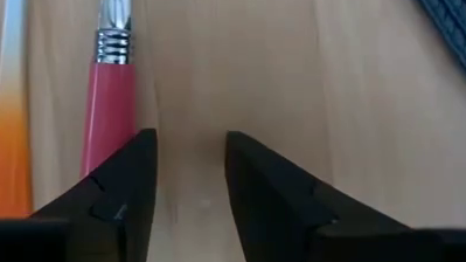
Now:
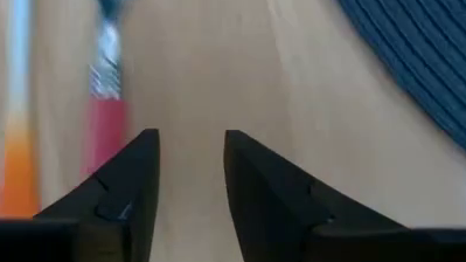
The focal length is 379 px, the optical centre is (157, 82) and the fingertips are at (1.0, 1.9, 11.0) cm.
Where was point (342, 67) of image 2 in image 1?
[394, 44]
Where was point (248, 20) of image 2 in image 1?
out of view
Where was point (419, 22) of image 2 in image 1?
out of view
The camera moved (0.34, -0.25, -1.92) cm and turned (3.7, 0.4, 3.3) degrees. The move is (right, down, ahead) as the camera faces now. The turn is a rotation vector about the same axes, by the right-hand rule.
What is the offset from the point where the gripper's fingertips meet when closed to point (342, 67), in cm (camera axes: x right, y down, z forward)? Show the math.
Match in image 1: (394, 44)
Lens distortion: small
Corrected for the turn = (394, 44) rotated by (-3.7, -0.4, -3.3) degrees = (387, 55)
Parallax in x = 387 - 342 = 45 px
Pixels from centre = 387 - 157 = 230 px
Depth = (focal length × move right - pixels from centre × move ahead) / parallax = (379 × 0.34 - 230 × (-1.92)) / 45 = (128.86 - (-441.6)) / 45 = 570.46 / 45 = 12.7 cm
Right of the camera = (x - centre x) × depth / focal length = (342 - 157) × 12.7 / 379 = 6.2 cm
Down from the camera = (y - centre y) × depth / focal length = (67 - 82) × 12.7 / 379 = -0.5 cm
Offset = (right, down, depth) - fingertips = (6.2, -0.5, 12.7) - (1.0, 1.9, 11.0) = (5.2, -2.4, 1.7) cm
Between the fingers? no
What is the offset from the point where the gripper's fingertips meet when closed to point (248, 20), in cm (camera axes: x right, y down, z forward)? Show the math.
Match in image 1: out of view, so can't triangulate
Estimated depth ≈ 12.7 cm
Right of the camera = (x - centre x) × depth / focal length = (248 - 157) × 12.7 / 379 = 3.0 cm
Down from the camera = (y - centre y) × depth / focal length = (20 - 82) × 12.7 / 379 = -2.1 cm
Offset = (right, down, depth) - fingertips = (3.0, -2.1, 12.7) - (1.0, 1.9, 11.0) = (2.0, -4.0, 1.7) cm
Between the fingers? no
